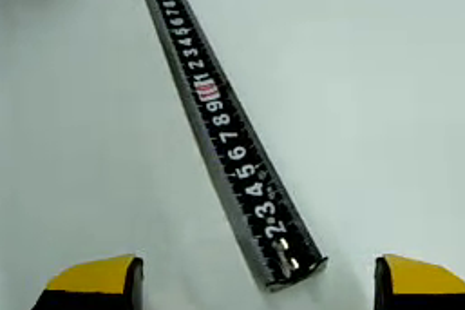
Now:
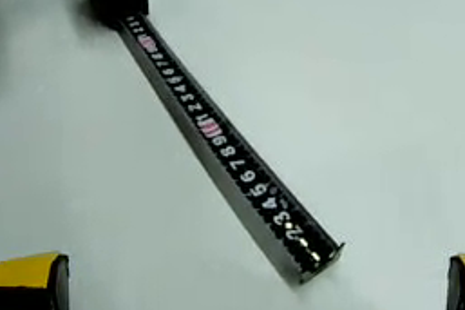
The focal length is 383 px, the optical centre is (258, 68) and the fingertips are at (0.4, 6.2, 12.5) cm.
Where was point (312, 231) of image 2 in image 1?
[296, 232]
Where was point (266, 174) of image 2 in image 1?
[258, 154]
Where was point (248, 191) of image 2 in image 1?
[233, 171]
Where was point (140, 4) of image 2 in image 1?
out of view
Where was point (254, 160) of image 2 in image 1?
[247, 134]
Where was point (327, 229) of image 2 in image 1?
[313, 232]
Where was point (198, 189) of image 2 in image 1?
[183, 156]
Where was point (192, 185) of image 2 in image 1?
[178, 151]
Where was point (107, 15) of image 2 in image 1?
out of view
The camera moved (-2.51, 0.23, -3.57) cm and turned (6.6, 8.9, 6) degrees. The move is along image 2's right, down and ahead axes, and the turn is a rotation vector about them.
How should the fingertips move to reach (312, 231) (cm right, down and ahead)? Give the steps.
Match in image 1: (296, 232)
Lens distortion: large, but it has little effect on this depth
With the camera's turn undone = (296, 232) rotated by (-6.6, -8.9, -6) degrees = (257, 284)
Shift in x = 257 - 312 = -55 px
Pixels from centre = 257 - 258 = -1 px
Depth = (focal length * move right - pixels from centre * move ahead) / shift = (383 * (-2.51) - (-1) * (-3.57)) / (-55) = (-961.33 - 3.57) / (-55) = -964.9 / (-55) = 17.5 cm
Right of the camera ~ 2.6 cm
Down from the camera ~ 8.0 cm
From the fingertips = (right, down, depth) - fingertips = (2.6, 8.0, 17.5) - (0.4, 6.2, 12.5) = (2.2, 1.8, 5.0) cm
Between the fingers? no
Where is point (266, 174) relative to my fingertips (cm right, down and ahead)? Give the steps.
Match in image 1: (258, 154)
Lens distortion: small
With the camera's turn undone = (258, 154) rotated by (-6.6, -8.9, -6) degrees = (209, 206)
Shift in x = 209 - 266 = -57 px
Pixels from centre = 209 - 258 = -49 px
Depth = (focal length * move right - pixels from centre * move ahead) / shift = (383 * (-2.51) - (-49) * (-3.57)) / (-57) = (-961.33 - 174.93) / (-57) = -1136.26 / (-57) = 19.9 cm
Right of the camera ~ 0.4 cm
Down from the camera ~ 5.7 cm
From the fingertips = (right, down, depth) - fingertips = (0.4, 5.7, 19.9) - (0.4, 6.2, 12.5) = (0.0, -0.5, 7.4) cm
Between the fingers? no
